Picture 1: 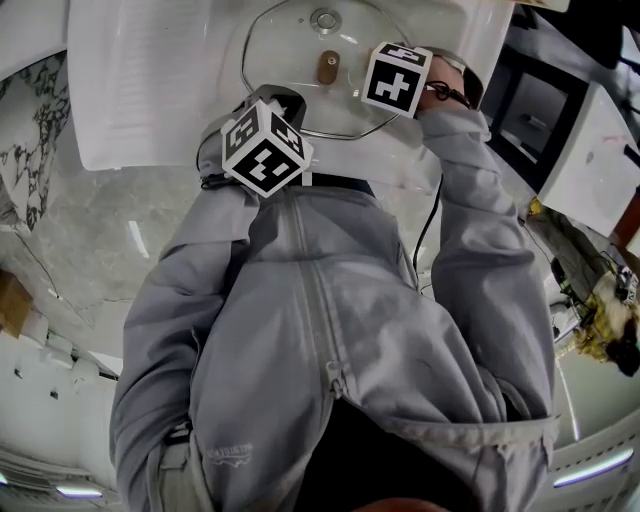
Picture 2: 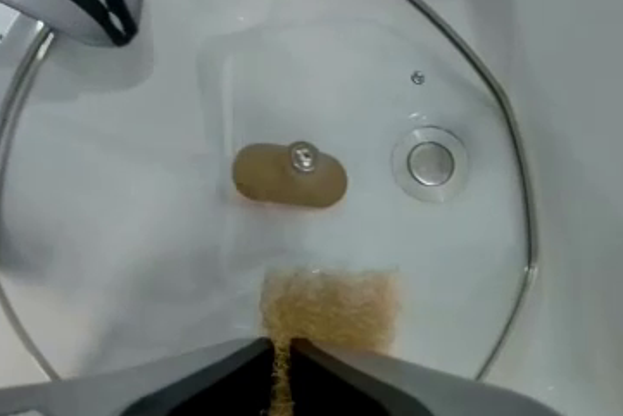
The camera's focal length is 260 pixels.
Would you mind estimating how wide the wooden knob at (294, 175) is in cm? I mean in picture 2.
3.6 cm
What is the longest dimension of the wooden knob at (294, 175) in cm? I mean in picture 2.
7.0 cm
